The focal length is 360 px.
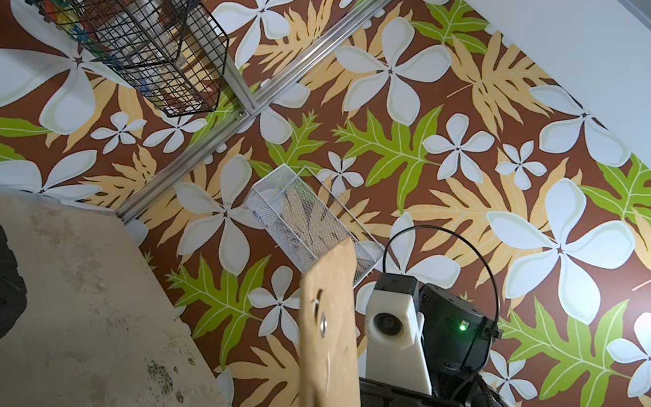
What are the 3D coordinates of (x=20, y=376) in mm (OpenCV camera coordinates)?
(-318, 168, 364)

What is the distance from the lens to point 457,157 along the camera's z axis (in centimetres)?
77.8

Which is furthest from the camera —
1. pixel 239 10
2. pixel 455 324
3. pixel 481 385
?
pixel 239 10

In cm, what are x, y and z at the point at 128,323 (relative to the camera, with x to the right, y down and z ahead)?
(-31.9, 18.1, 57.1)

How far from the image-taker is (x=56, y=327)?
17.39 inches

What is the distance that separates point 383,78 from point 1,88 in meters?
0.688

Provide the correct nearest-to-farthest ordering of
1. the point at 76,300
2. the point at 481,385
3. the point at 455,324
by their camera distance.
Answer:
the point at 455,324 < the point at 481,385 < the point at 76,300

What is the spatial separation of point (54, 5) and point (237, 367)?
2.239 ft

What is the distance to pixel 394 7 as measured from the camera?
858mm

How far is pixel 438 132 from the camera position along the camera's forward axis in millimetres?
791

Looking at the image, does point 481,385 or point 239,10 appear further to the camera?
point 239,10

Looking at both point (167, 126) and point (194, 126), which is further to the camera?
point (194, 126)

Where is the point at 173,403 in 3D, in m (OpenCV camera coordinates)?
(-0.234, 0.285, 0.548)

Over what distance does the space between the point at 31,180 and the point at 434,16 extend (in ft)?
2.881

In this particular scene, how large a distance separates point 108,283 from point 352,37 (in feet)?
2.337

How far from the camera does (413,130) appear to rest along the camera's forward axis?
0.797 m

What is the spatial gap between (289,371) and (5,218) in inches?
21.69

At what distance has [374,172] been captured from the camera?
2.596 ft

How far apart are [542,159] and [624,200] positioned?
0.164 meters

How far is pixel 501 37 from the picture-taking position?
32.16 inches

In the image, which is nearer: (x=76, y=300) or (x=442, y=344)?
(x=442, y=344)

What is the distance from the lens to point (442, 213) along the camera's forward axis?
2.504ft

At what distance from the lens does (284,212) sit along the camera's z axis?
797 millimetres
